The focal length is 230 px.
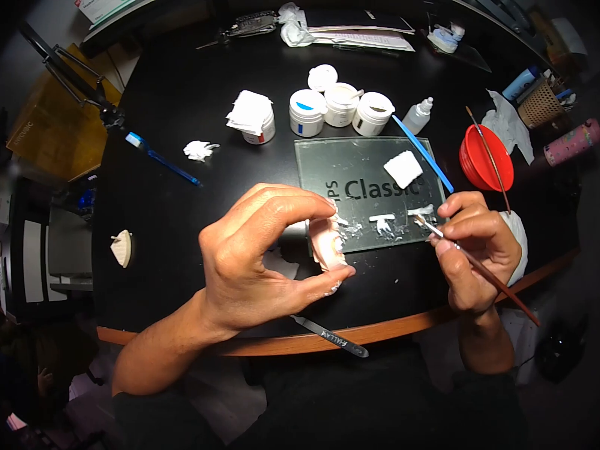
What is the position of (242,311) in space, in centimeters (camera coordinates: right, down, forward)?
(-4.2, 6.3, 15.7)

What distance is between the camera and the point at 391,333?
0.249m

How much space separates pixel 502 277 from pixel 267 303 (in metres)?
0.199

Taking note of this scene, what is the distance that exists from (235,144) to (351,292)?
0.248 m

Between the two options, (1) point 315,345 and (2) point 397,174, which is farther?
(2) point 397,174

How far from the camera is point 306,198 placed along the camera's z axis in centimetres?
14.5

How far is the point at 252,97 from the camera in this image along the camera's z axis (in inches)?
9.48

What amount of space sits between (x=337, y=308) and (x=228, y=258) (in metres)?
0.179

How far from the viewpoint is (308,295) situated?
17.6cm

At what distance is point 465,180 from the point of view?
291mm

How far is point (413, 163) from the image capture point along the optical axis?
0.274 m

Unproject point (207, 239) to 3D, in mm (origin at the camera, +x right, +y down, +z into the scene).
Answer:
(-61, 9, 144)

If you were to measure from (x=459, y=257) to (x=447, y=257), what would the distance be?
0.012 m

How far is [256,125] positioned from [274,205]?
5.90 inches

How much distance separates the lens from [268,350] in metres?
0.243

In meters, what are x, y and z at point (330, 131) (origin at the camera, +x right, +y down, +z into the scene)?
(0.043, -0.134, 0.308)

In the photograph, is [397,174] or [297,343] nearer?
[297,343]

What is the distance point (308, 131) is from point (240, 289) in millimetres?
216

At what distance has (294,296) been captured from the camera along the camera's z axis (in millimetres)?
169

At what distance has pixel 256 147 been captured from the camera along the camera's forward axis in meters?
0.296
